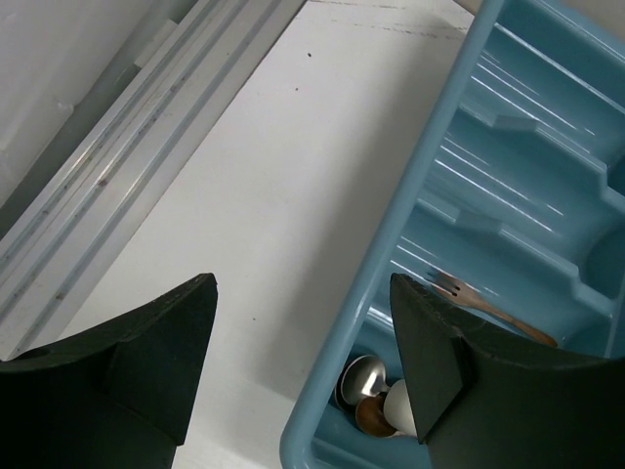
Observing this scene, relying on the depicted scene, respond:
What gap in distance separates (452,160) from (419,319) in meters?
0.352

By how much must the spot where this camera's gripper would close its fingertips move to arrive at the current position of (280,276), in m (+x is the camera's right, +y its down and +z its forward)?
(-0.027, 0.018, 0.219)

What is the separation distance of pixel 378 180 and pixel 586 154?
0.716ft

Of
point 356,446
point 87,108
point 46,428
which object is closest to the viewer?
point 46,428

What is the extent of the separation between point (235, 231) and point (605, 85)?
0.459 metres

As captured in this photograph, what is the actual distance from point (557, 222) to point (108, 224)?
48.3 cm

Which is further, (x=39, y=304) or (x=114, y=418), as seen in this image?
(x=39, y=304)

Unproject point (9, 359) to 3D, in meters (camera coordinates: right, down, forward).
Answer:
(-0.259, 0.101, 0.320)

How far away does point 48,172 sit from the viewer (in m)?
0.388

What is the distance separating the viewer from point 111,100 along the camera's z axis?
42.1cm

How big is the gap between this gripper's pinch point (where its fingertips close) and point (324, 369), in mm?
148

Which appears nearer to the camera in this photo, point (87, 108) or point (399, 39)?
point (87, 108)

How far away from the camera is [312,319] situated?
36.7cm

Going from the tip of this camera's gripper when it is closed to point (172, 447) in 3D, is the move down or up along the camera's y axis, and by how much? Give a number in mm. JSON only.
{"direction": "down", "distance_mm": 41}

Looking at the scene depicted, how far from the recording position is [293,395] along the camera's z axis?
35.0 cm

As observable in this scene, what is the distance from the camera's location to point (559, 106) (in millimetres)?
462

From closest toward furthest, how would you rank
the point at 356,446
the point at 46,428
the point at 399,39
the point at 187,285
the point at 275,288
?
the point at 46,428 < the point at 187,285 < the point at 356,446 < the point at 275,288 < the point at 399,39

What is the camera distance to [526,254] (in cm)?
35.6

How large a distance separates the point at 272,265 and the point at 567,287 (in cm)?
29.1

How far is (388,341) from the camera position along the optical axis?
354mm

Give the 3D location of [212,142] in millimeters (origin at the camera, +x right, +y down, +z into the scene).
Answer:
(-102, -97, 379)

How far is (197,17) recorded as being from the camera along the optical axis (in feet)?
1.455

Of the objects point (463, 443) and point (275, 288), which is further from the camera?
point (275, 288)

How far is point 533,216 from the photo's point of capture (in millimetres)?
437

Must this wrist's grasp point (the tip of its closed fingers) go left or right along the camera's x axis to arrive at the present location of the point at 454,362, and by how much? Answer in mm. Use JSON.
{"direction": "right", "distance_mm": 35}

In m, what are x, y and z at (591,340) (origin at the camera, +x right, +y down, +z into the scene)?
(0.288, 0.105, 0.394)

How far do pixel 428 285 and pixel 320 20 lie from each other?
32.1cm
